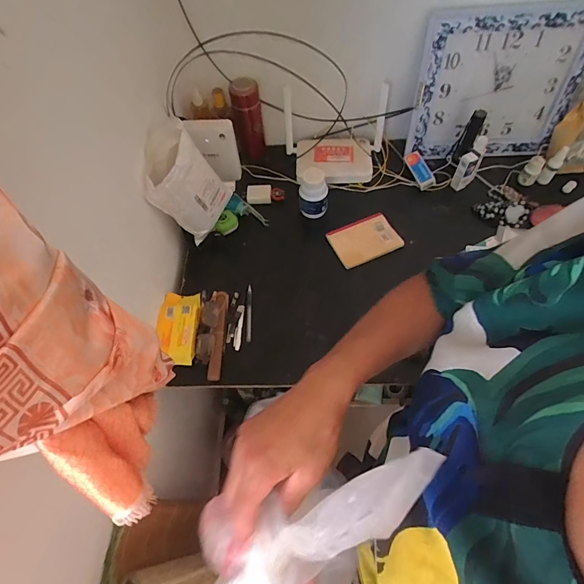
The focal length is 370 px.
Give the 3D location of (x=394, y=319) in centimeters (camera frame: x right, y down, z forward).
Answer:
(9.9, 2.7, 35.4)

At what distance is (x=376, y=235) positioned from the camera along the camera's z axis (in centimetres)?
85.6

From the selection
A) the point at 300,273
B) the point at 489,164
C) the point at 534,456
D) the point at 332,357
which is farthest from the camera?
the point at 489,164

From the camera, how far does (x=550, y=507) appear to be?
0.188 metres

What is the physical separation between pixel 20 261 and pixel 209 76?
856 mm

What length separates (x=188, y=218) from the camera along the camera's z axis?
773 mm

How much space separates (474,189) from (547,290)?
2.603 feet

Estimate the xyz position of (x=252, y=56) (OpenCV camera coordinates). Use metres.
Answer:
(-0.079, -0.463, 0.719)

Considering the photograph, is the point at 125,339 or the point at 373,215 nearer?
the point at 125,339

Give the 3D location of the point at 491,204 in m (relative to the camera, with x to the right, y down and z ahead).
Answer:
(0.477, -0.208, 0.874)

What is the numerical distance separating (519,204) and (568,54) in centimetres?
32.0

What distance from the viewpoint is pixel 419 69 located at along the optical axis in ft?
2.682

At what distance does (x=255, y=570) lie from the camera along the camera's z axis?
0.846 feet

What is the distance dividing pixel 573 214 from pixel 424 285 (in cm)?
13.9

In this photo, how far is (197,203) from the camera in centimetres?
76.5

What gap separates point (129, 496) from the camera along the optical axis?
0.268 meters

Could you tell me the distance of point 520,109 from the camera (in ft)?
2.929

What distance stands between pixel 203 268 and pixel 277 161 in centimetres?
37.8

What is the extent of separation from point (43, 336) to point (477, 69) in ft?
3.262

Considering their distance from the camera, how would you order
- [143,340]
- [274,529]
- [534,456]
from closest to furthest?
[534,456] → [274,529] → [143,340]

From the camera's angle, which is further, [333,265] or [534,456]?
[333,265]

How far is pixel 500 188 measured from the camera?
0.895 metres

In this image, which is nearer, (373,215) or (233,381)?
(233,381)
